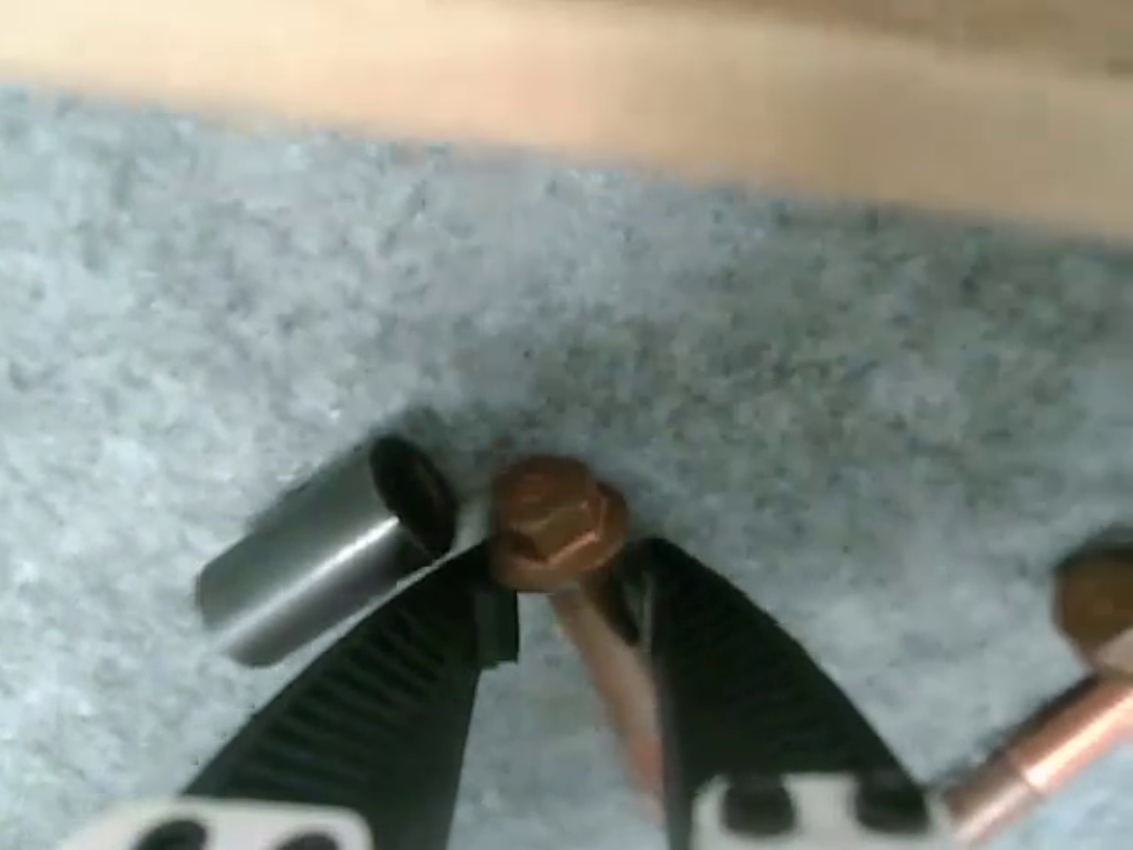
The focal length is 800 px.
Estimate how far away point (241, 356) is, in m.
0.107
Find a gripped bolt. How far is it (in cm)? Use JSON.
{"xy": [558, 521], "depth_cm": 10.2}
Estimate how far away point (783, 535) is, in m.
0.119
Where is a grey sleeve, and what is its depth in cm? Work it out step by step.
Location: (328, 551)
Endpoints: (208, 627), (442, 474)
Size in the image = sqrt((442 - 208)**2 + (627 - 474)**2) = 280 px
Actual size ~ 3.6 cm
Distance = focal length * actual size / size in the image = 800 * 3.6 / 280 = 10.3 cm
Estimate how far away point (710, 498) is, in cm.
11.6
